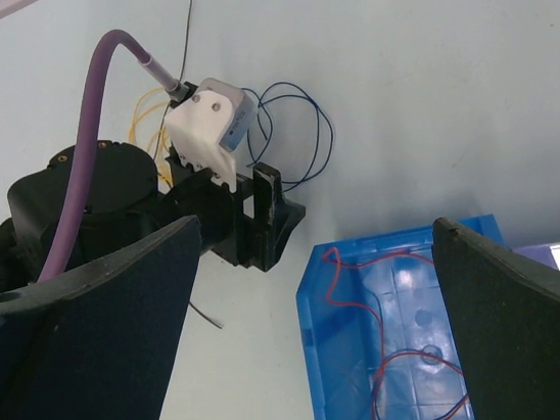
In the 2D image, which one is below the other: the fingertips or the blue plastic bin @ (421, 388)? the blue plastic bin @ (421, 388)
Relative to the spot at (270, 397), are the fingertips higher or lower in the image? higher
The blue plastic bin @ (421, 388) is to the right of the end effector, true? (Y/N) Y
